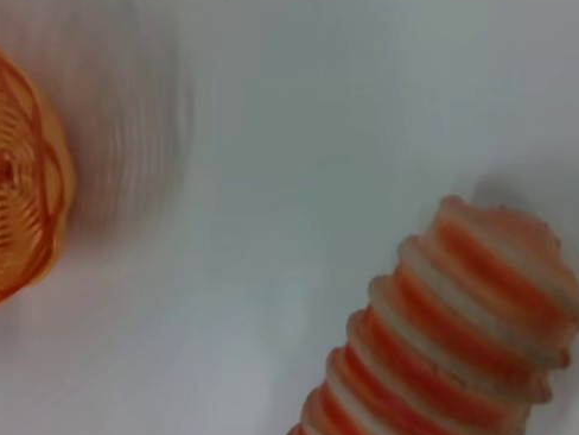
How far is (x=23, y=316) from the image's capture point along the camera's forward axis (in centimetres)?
33.6

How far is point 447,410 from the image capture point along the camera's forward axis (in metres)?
0.197

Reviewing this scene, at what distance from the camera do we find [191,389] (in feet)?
0.966

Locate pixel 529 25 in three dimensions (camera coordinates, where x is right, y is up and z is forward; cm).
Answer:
(7.5, 6.0, 22.5)

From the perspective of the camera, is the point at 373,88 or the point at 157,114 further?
the point at 157,114

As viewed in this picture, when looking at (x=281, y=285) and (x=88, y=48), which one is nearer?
(x=281, y=285)

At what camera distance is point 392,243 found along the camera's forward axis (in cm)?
25.0

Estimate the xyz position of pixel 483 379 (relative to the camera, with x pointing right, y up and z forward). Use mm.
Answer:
(53, -44, 196)

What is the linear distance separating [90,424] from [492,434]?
191 millimetres

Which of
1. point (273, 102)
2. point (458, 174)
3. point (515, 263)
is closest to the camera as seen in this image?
point (515, 263)

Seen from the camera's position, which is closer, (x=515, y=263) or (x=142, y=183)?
(x=515, y=263)

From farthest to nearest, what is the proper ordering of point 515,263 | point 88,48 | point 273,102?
point 88,48
point 273,102
point 515,263

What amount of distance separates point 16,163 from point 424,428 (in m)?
0.209

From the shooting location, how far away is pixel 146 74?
29.5cm

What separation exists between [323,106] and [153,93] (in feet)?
0.251

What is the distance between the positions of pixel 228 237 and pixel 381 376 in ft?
0.329

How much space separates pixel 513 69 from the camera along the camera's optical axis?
0.228 meters

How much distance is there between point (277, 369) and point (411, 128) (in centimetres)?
10.4

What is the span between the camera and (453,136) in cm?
23.8

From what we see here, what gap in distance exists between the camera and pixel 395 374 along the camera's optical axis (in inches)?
7.94

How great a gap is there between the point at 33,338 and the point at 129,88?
12.4 cm

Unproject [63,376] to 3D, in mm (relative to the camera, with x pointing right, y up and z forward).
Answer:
(-101, -71, 327)

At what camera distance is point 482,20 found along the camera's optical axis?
232 mm
